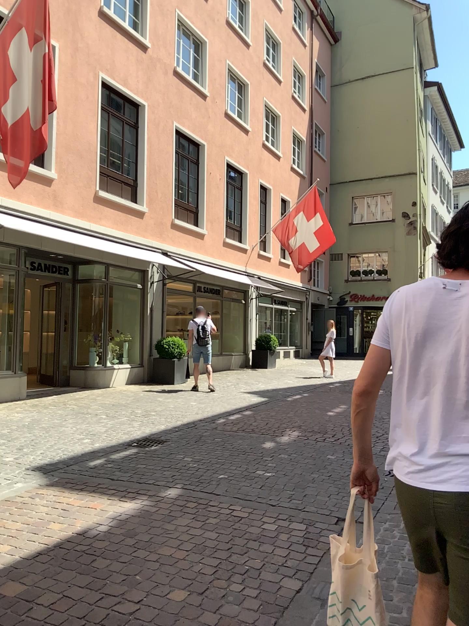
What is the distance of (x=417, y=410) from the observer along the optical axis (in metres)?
1.45

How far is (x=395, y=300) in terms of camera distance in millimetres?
1531

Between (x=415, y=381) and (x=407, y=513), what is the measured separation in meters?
0.37

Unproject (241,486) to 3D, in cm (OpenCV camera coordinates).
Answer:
(5, 148, 441)

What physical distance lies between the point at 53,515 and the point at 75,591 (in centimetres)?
108

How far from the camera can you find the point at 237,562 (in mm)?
3049

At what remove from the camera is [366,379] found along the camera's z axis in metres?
1.57

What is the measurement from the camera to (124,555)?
121 inches

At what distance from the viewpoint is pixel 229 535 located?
11.2 ft

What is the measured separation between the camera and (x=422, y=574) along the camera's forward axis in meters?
1.55

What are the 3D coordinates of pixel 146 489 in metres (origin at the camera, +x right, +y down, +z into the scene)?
(-0.73, 1.46, 4.28)

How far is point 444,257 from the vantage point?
1526 mm

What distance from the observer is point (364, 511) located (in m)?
1.73

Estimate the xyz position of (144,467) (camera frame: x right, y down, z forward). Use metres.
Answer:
(-0.86, 1.47, 4.92)

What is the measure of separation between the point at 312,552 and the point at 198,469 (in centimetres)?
182
